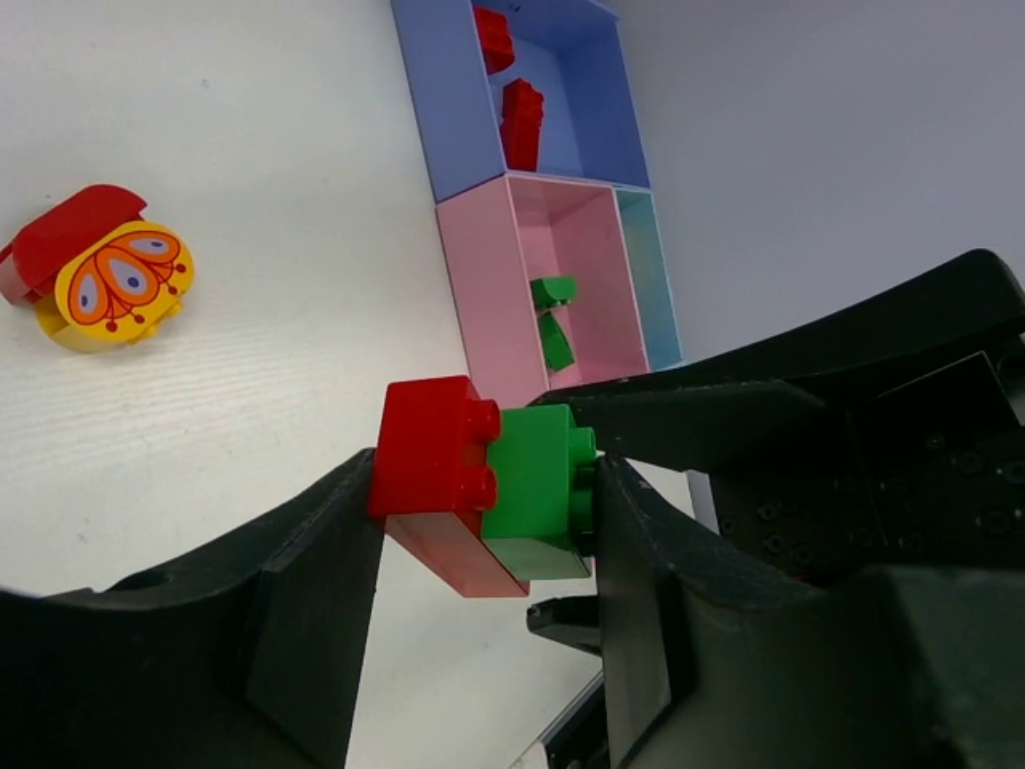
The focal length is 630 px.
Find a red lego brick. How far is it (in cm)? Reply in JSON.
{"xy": [433, 489], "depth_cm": 12.2}
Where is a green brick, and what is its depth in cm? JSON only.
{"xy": [542, 455], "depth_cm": 13.7}
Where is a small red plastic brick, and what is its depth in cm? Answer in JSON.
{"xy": [98, 209], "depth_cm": 26.2}
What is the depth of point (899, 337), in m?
0.151
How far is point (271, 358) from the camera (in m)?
0.349
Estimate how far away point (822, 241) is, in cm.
64.4
